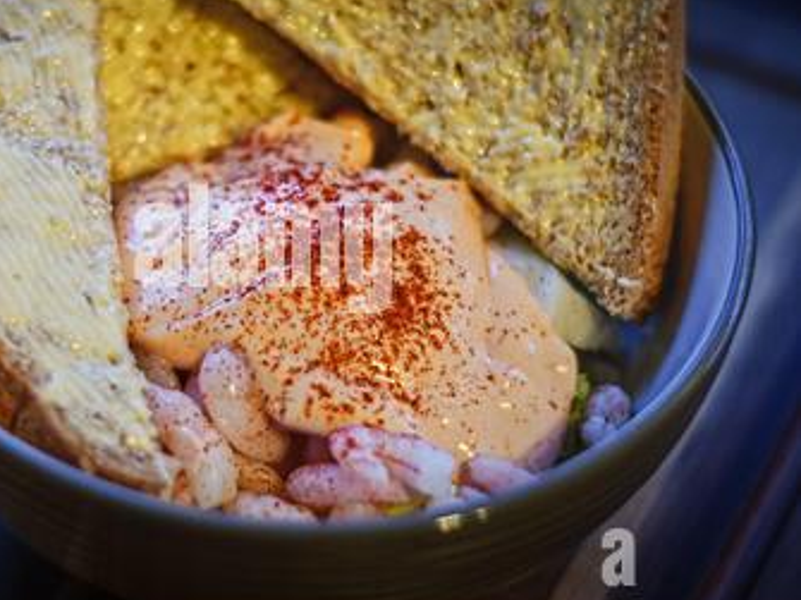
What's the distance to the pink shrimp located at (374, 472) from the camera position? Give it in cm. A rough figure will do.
32 cm

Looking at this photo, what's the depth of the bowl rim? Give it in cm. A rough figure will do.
31 cm

